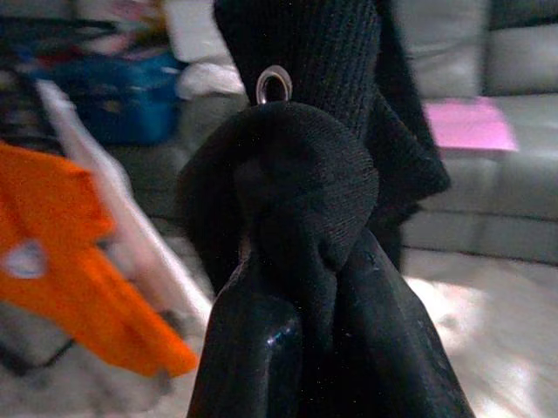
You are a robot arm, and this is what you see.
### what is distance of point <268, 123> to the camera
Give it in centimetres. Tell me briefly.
Point <268, 123> sits 7.4 cm from the camera.

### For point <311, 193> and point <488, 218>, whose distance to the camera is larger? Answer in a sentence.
Checking point <311, 193> against point <488, 218>, the farther from the camera turns out to be point <488, 218>.

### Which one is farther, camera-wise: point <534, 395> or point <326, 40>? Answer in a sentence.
Of point <534, 395> and point <326, 40>, the one with the larger depth is point <534, 395>.

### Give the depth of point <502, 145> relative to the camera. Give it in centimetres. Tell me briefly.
The z-distance from the camera to point <502, 145> is 89.3 cm.

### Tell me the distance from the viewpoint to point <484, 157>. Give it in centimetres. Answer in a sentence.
As far as I can tell, point <484, 157> is 88.6 cm from the camera.

